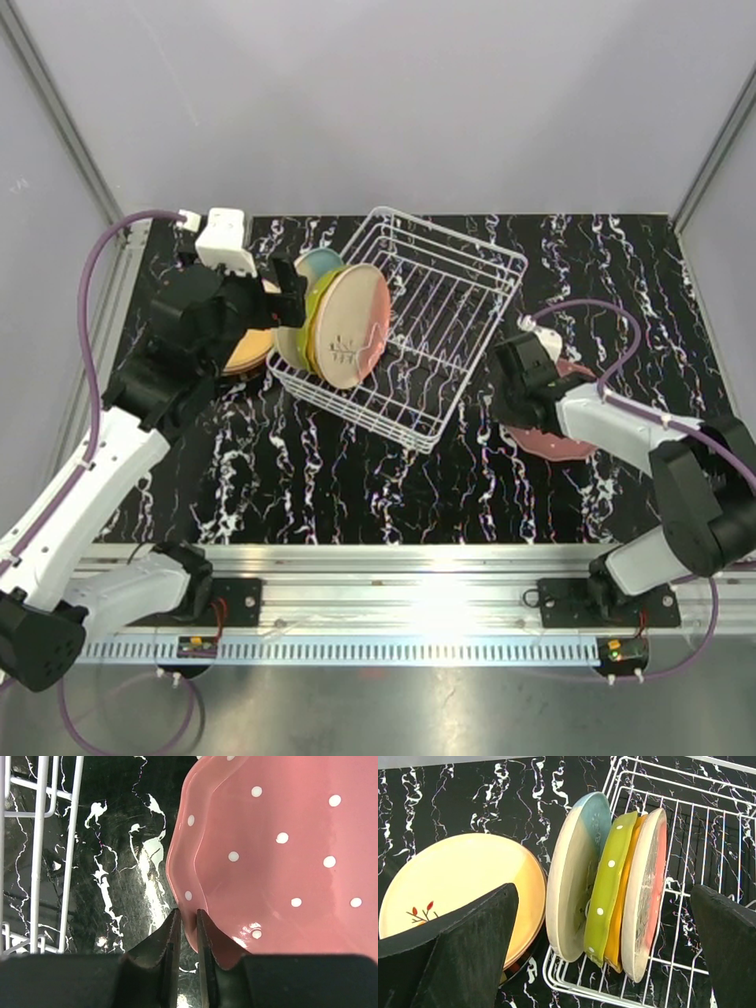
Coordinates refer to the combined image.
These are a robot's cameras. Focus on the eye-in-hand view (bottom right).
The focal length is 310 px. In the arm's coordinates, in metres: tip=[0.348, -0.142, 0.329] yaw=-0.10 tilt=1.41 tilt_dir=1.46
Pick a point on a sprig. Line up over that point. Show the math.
Sprig: pixel (425, 914)
Going straight down, the gripper lands at: (582, 988)
Gap right in the picture ≈ -0.207 m
Gap up in the picture ≈ 0.074 m
Picture right, in the arm's axes = (cos(yaw), sin(yaw)) = (cos(-0.10), sin(-0.10)) = (0.995, -0.100)
Picture up, in the arm's axes = (-sin(yaw), cos(yaw)) = (0.100, 0.995)
Move = gap right × picture right + gap up × picture up = -0.207 × (0.995, -0.100) + 0.074 × (0.100, 0.995) = (-0.199, 0.094) m
Target = tip + move = (0.348, -0.142) + (-0.199, 0.094) = (0.149, -0.048) m
Distance to move = √((-0.199)² + 0.094²) = 0.220 m
Lined up already (within 0.02 m)? 0.220 ≥ 0.02, so no
